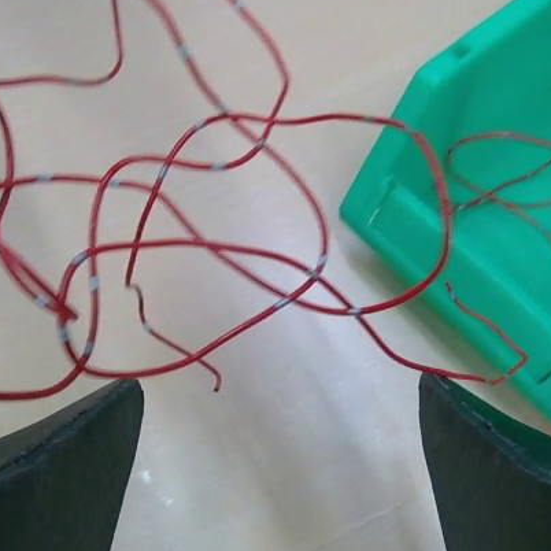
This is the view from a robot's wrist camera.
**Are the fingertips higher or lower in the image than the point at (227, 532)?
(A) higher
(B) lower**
A

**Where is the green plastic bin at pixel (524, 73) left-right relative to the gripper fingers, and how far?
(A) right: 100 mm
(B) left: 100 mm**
A

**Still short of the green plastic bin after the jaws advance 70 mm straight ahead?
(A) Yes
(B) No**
A

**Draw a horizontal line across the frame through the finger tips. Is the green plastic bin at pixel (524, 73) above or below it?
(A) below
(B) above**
B

